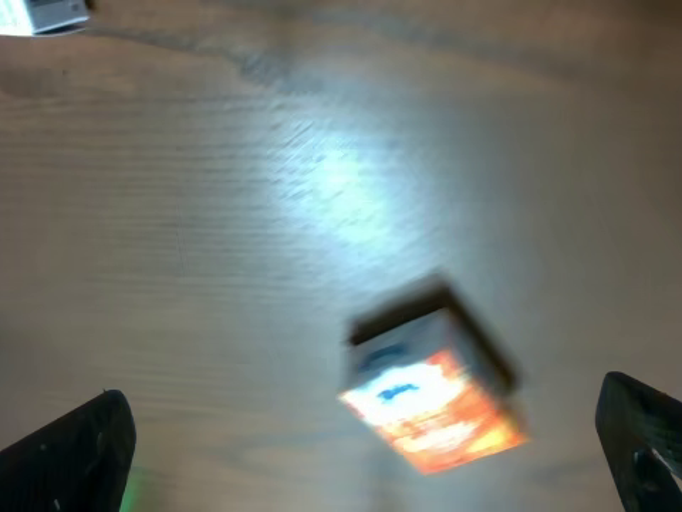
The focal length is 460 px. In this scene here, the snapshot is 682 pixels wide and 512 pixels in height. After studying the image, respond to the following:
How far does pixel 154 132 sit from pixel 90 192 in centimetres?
4.0

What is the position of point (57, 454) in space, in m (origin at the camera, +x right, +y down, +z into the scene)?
(-0.045, 0.032, 0.075)

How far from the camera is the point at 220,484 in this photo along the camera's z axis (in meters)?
0.311

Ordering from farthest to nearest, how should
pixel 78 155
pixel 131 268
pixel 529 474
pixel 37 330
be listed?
pixel 529 474, pixel 37 330, pixel 131 268, pixel 78 155

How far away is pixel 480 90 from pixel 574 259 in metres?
0.077

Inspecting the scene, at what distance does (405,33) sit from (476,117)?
0.034m

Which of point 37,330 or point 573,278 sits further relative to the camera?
point 37,330

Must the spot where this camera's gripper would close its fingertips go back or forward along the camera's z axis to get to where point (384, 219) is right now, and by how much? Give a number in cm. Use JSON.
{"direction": "forward", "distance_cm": 7.5}

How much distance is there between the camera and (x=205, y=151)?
0.161 m

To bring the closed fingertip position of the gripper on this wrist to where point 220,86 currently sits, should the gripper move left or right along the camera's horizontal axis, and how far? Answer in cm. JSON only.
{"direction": "left", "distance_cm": 4.0}

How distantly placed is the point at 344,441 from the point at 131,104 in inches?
8.00

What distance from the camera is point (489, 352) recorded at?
0.207m

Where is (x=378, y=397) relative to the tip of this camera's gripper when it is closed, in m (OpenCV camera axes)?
(0.013, 0.024, 0.096)

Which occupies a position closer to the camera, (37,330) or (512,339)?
(512,339)

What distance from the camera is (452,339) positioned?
0.600ft

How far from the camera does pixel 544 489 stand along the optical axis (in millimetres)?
273

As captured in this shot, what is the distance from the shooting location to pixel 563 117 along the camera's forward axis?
140mm

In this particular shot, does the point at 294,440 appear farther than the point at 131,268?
Yes

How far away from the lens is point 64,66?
0.485 feet

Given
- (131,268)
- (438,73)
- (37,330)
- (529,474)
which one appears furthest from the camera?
(529,474)

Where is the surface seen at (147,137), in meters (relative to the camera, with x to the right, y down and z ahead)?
(-0.067, -0.041, 0.160)

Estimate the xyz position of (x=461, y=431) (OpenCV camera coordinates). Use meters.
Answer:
(0.052, 0.076, 0.197)

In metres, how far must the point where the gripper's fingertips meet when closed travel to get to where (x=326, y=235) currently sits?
0.093

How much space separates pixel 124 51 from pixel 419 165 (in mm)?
100

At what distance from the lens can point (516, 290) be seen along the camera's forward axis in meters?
0.184

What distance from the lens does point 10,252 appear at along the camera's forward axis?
0.201 m

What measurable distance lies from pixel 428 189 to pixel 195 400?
176mm
